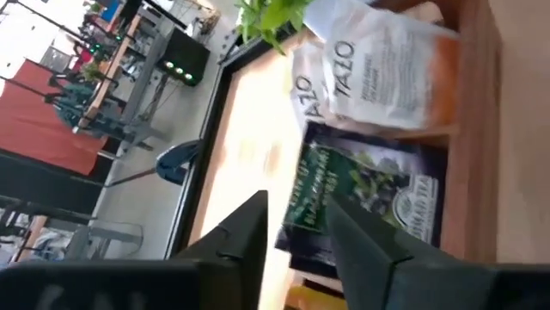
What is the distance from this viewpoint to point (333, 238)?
9.6 centimetres

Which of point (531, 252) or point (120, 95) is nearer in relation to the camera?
point (531, 252)

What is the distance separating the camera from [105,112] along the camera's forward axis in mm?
2862

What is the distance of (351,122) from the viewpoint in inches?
5.53

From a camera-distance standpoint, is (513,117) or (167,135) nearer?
(513,117)

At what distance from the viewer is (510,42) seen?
0.521 feet

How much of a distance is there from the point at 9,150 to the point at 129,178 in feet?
4.443

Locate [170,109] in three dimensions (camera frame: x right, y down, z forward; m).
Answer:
(-1.351, -0.606, 3.525)

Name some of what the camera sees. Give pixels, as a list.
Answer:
- dark tea sachet (369, 207)

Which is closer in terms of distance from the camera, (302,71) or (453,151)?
(453,151)

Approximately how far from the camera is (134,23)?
3.098 metres

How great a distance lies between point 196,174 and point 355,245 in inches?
12.49

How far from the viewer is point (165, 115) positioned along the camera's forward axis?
140.80 inches

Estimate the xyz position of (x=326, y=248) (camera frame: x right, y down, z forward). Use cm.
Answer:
(2.3, 4.2, 12.9)

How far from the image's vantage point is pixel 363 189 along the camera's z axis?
0.439 ft

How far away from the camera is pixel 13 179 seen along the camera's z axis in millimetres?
3412

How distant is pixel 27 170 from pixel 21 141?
37.2 cm

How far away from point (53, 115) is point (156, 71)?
1.634 meters
